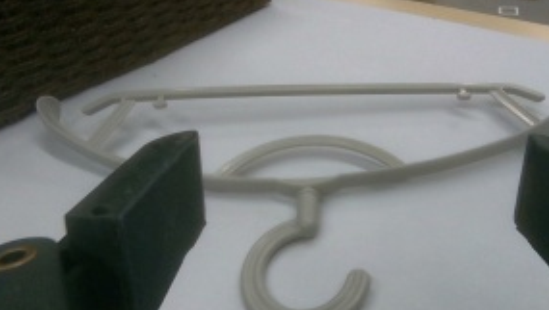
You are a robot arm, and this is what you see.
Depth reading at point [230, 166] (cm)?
27.9
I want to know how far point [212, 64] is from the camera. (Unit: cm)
40.6
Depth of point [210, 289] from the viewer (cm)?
21.6
